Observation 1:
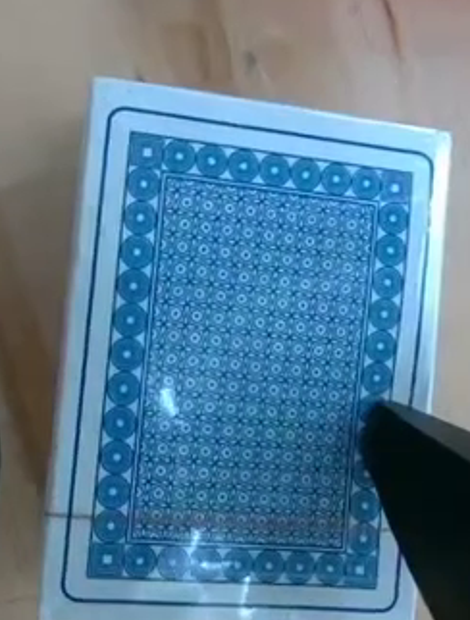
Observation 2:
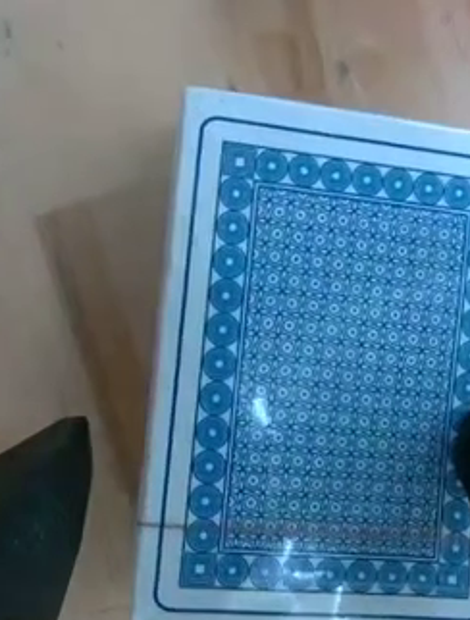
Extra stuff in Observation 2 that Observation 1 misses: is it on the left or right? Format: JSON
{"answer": "left"}
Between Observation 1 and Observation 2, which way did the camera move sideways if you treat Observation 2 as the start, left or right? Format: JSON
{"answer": "right"}
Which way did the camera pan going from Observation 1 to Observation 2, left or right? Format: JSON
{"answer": "left"}
